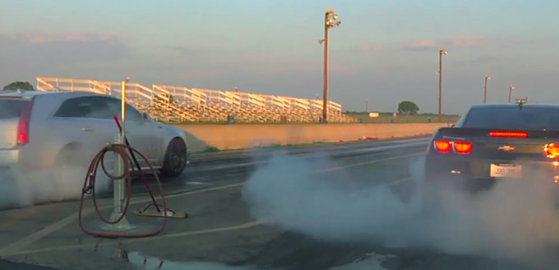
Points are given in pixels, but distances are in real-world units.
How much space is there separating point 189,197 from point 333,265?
15.3 ft

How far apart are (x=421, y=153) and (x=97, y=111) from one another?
14957 mm

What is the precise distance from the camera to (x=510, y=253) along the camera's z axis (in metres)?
7.00

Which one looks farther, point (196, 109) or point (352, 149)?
point (196, 109)

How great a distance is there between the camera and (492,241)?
750 centimetres

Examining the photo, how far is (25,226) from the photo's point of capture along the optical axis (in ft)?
27.0

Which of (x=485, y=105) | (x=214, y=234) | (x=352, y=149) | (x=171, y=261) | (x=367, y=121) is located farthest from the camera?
(x=367, y=121)

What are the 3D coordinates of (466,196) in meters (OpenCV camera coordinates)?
(2.24, 0.73, 8.30)

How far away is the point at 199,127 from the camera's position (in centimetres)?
2292

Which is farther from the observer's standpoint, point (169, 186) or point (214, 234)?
point (169, 186)

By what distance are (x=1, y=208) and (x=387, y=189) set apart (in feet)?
20.8

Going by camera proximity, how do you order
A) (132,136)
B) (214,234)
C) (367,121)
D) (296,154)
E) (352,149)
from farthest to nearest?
1. (367,121)
2. (352,149)
3. (296,154)
4. (132,136)
5. (214,234)

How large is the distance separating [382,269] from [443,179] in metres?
2.19

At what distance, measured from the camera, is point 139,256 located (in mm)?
6809

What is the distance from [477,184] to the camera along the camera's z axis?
8.01 m

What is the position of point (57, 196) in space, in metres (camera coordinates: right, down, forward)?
(-3.31, 0.91, 10.33)

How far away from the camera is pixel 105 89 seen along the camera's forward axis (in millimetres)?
17378

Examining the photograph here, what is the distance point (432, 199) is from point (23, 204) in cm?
563

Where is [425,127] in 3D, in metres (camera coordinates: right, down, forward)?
(10.48, -0.51, 49.67)

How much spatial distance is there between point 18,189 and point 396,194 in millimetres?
5884

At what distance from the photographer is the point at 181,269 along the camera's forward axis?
20.8ft

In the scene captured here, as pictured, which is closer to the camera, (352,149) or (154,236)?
(154,236)

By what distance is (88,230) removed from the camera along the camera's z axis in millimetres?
7899
